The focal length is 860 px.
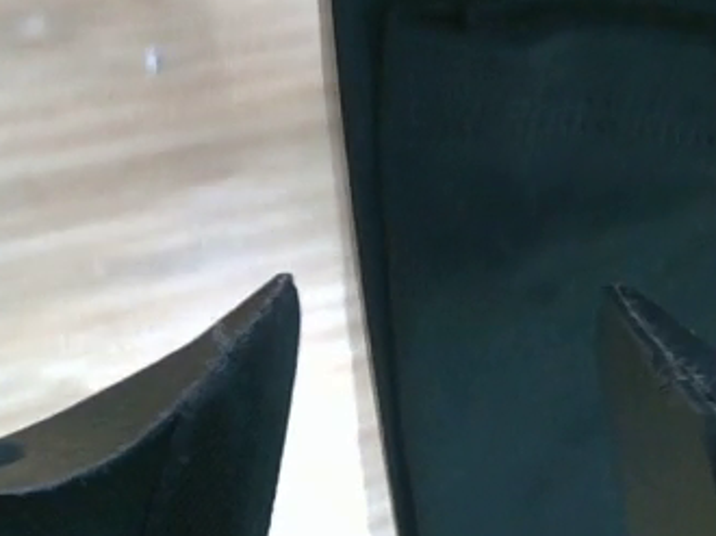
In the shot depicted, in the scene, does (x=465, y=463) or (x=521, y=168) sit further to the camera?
(x=465, y=463)

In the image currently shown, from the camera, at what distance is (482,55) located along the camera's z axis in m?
0.163

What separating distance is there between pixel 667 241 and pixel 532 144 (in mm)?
46

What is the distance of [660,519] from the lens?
0.102 metres

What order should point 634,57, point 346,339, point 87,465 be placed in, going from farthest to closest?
point 346,339 → point 634,57 → point 87,465

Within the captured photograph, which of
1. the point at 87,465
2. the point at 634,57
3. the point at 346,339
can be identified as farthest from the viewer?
the point at 346,339

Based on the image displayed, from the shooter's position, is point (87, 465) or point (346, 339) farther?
point (346, 339)

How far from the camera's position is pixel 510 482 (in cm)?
21.9

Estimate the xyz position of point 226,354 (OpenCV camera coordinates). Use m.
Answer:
(-0.016, 0.010, 0.109)

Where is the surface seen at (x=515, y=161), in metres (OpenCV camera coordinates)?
(0.033, -0.022, 0.176)

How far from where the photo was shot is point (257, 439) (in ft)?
0.394

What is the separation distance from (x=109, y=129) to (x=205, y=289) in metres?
0.040

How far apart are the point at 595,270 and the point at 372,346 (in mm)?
55

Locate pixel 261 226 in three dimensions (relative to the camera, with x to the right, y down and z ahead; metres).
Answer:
(-0.020, -0.009, 0.185)

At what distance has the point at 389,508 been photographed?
9.13 inches

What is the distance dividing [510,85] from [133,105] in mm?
73

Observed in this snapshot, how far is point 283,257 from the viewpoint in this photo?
0.189m

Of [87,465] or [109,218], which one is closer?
[87,465]

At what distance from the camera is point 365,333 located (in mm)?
204

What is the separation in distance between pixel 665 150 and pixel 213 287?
0.335 feet

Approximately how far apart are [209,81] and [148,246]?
0.119 feet

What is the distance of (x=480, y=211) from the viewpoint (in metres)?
0.181

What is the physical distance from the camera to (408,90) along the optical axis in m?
0.167
